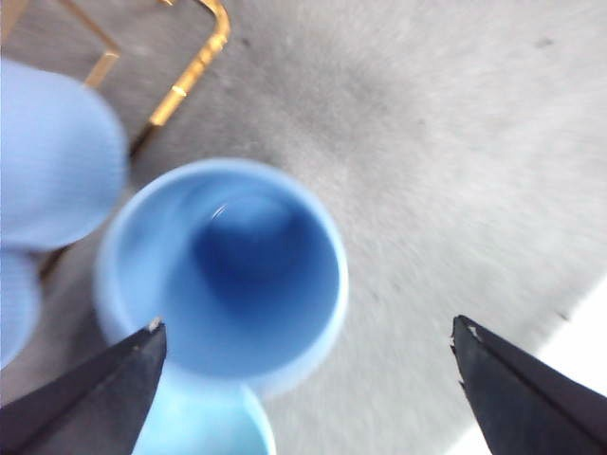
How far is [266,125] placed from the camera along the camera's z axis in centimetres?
24.7

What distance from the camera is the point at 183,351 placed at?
0.561 feet

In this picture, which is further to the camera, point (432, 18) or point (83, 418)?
point (432, 18)

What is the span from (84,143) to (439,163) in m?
0.183

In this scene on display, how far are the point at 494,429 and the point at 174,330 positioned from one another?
0.415 ft

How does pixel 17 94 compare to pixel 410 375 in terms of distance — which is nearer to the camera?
pixel 17 94

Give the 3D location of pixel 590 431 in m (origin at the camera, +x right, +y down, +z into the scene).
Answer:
(0.045, 0.033, 0.070)

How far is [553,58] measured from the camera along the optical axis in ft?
0.802

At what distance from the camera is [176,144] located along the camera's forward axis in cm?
24.7

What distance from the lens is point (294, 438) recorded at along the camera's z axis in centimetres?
26.9

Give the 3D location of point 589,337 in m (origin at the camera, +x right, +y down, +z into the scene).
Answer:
(0.171, 0.068, 0.265)

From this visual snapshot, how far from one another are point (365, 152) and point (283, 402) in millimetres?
160

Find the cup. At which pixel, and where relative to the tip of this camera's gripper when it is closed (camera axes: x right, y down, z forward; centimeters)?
[223,257], offset (-5.2, -1.2, 12.8)

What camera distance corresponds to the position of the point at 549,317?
0.263m

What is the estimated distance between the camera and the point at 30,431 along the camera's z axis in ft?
0.238

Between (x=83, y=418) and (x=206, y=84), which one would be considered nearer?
(x=83, y=418)

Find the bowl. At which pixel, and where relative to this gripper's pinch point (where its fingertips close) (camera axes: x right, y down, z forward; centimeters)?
(204, 427), offset (-6.5, 9.1, 13.7)

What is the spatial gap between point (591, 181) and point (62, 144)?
0.901ft

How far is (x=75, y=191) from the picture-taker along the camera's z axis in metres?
0.178
